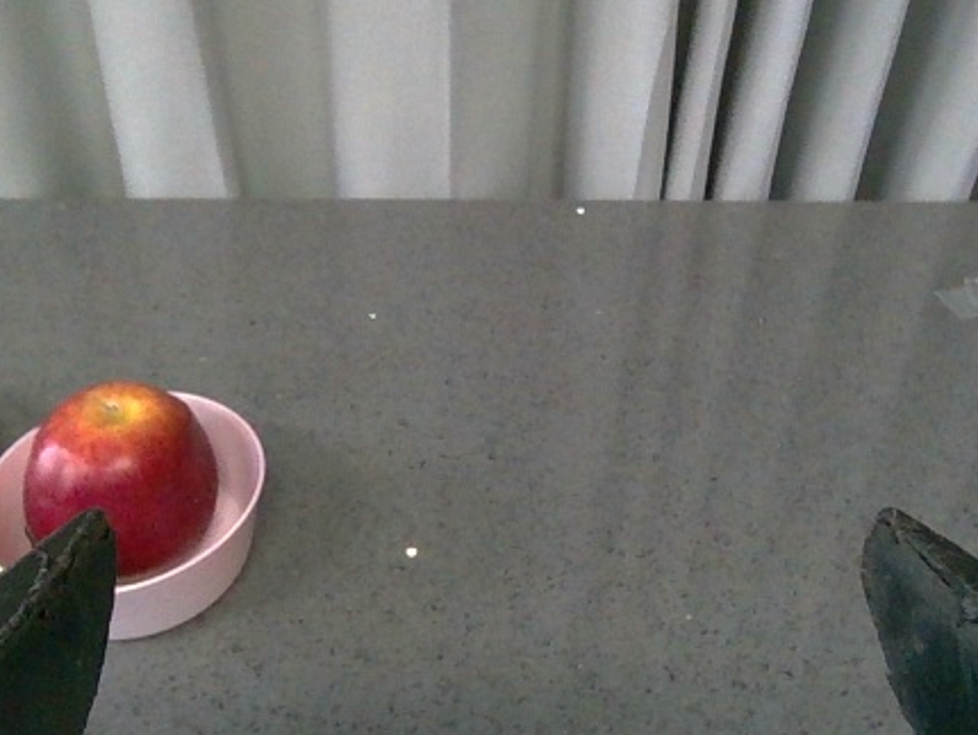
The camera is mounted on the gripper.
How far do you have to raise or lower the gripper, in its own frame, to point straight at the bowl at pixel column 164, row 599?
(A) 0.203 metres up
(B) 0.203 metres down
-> (B) 0.203 metres down
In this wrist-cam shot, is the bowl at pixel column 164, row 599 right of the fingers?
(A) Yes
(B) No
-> (B) No
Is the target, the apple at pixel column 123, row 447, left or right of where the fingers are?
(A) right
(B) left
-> (B) left
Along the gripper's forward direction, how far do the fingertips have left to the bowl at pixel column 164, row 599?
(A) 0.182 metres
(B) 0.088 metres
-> (A) 0.182 metres
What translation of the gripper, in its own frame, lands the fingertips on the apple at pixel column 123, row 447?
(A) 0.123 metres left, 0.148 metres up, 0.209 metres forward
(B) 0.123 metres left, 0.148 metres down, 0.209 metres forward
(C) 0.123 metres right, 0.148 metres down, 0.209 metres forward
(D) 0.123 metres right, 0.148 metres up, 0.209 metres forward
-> (B) 0.123 metres left, 0.148 metres down, 0.209 metres forward
